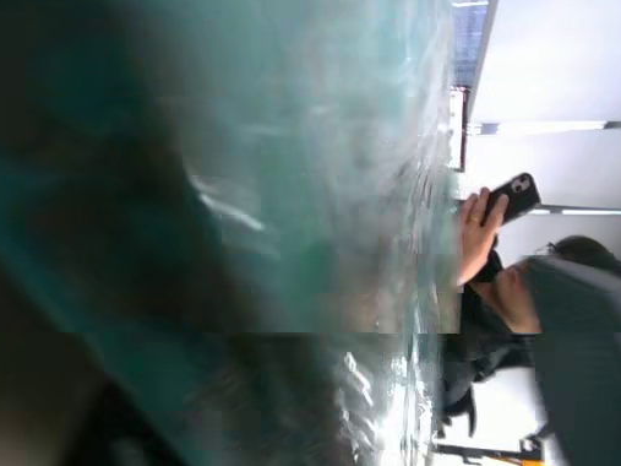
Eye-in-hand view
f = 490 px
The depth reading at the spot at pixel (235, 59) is 7 cm.
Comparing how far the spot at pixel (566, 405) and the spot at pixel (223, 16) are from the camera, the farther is the spot at pixel (566, 405).
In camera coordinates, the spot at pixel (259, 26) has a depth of 8 cm.
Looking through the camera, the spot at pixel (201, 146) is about 7 cm away.
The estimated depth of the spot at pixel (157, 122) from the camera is 6 cm.
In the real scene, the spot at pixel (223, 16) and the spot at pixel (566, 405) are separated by 9 cm, point to point.
